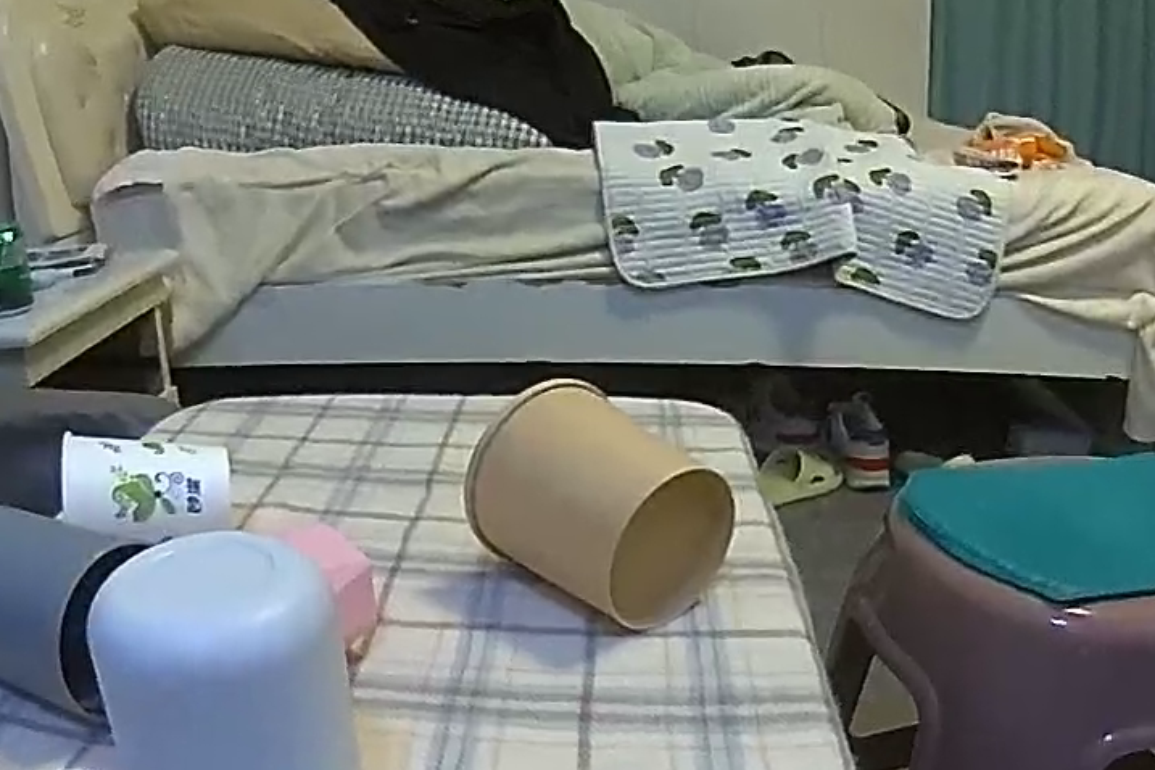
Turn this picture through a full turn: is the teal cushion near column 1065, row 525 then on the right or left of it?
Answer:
right
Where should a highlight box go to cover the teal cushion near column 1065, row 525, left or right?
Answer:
right
